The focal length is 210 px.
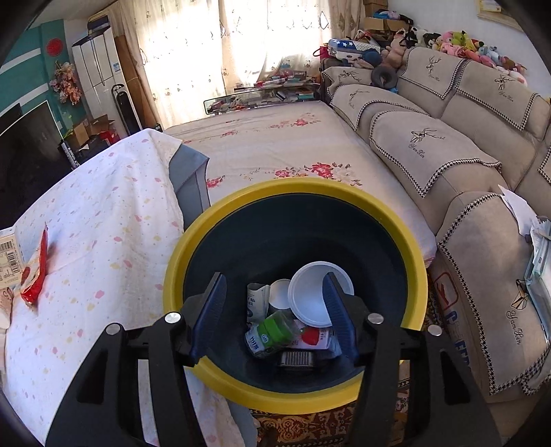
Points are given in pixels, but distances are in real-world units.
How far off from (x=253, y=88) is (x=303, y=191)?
2.356 m

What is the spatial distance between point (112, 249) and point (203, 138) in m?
1.680

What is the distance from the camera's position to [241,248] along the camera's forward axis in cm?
26.2

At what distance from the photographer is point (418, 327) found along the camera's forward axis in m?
0.113

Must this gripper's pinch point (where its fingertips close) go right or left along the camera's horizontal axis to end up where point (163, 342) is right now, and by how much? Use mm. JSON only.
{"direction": "left", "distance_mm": 39}

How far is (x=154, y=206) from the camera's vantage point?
0.225m

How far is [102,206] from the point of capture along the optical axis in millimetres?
187

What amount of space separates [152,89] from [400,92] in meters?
2.737

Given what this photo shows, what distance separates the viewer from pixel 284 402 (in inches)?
3.83

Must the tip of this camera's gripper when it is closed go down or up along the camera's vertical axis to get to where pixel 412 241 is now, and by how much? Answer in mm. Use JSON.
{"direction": "up", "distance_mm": 22}

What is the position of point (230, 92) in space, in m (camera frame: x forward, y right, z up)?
(2.199, -0.526, 1.629)

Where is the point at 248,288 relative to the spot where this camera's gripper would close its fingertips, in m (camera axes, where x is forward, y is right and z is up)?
(0.165, -0.036, -0.054)

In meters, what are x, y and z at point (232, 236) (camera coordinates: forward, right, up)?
(0.246, -0.047, -0.014)

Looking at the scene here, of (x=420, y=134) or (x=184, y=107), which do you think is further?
(x=184, y=107)

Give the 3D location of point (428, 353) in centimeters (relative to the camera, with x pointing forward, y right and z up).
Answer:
(4.8, 5.4, -4.5)

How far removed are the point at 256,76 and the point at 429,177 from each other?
232.1 cm

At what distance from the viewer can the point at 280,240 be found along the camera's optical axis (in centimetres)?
27.7

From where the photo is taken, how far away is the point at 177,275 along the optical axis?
176 millimetres

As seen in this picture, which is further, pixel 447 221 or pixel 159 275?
pixel 447 221

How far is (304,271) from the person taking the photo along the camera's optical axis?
0.281m

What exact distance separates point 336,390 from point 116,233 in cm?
21.7

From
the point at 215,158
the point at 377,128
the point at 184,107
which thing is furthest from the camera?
the point at 184,107

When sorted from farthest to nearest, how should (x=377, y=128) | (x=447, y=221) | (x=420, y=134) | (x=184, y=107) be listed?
(x=184, y=107) > (x=377, y=128) > (x=420, y=134) > (x=447, y=221)

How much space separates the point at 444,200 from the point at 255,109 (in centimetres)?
193.4

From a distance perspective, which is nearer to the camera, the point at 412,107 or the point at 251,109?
the point at 412,107

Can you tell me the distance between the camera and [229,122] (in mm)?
1750

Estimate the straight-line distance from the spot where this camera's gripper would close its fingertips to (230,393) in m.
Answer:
0.083
